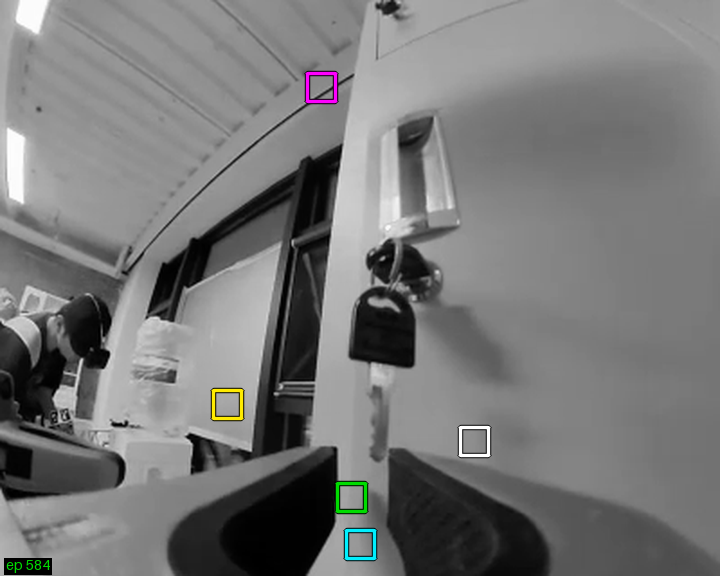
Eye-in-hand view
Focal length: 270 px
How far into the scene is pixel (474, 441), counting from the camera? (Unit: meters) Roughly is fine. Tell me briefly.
Measured from the camera, pixel (474, 441) is 0.09m away.

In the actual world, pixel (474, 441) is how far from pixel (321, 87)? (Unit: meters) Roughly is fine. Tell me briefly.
The distance of pixel (474, 441) from pixel (321, 87) is about 1.90m.

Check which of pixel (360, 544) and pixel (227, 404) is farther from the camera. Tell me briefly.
Between pixel (360, 544) and pixel (227, 404), the object deeper in the scene is pixel (227, 404).

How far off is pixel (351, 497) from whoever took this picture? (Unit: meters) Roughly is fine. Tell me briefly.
In camera coordinates, pixel (351, 497) has a depth of 0.11m.

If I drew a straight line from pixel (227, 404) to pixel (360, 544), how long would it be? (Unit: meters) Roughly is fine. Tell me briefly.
The estimated distance from pixel (360, 544) to pixel (227, 404) is 1.70m.

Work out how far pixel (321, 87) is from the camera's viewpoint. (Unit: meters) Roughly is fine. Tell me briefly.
Pixel (321, 87) has a depth from the camera of 1.47m.

